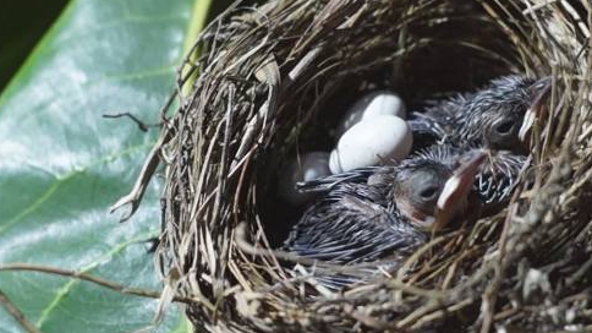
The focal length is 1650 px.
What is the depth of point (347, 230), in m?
0.38
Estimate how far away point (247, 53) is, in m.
0.37
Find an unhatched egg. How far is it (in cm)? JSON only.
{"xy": [372, 143], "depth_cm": 39.1}
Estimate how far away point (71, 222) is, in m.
0.39
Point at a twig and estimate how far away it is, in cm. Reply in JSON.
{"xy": [42, 269], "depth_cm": 32.6}
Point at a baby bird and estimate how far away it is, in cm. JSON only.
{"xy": [387, 207], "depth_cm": 38.5}
